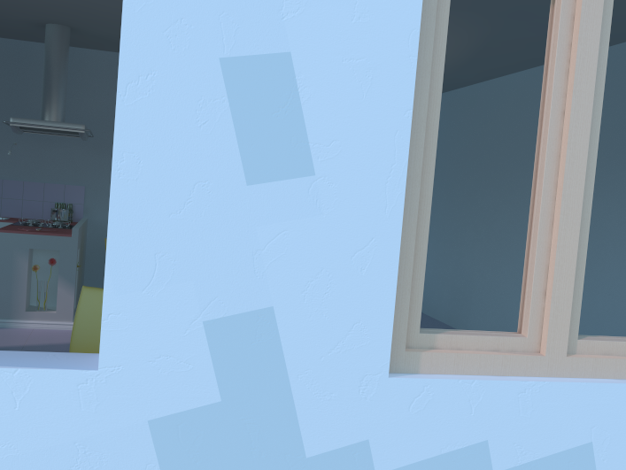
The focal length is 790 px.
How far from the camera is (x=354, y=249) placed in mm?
2073

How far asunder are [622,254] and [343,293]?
12.1 ft

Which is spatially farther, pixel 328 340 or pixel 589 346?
pixel 589 346

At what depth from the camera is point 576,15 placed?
2.26 metres

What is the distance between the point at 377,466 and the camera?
2.13 meters

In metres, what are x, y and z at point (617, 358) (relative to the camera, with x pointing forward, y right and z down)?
(2.36, 0.92, 0.37)

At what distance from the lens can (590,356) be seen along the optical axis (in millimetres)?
2343

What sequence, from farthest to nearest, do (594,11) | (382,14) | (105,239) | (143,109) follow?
(105,239), (594,11), (382,14), (143,109)

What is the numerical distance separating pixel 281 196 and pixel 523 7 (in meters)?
3.55

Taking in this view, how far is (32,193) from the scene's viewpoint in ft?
26.0

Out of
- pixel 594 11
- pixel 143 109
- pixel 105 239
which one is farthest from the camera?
pixel 105 239

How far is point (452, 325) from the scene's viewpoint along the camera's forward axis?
8.02 metres

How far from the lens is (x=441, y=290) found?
842 cm

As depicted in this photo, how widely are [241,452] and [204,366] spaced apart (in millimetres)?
250

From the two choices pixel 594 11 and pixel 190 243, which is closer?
pixel 190 243

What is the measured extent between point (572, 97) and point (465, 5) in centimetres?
301

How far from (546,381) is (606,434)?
0.26 m

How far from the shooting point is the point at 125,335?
6.38ft

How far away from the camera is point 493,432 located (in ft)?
7.24

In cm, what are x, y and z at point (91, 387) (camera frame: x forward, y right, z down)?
(193, -54, 37)

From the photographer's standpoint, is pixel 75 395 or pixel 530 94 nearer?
pixel 75 395

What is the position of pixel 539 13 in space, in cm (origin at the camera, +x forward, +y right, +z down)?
(509, 147, -143)

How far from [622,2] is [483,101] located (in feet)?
10.2
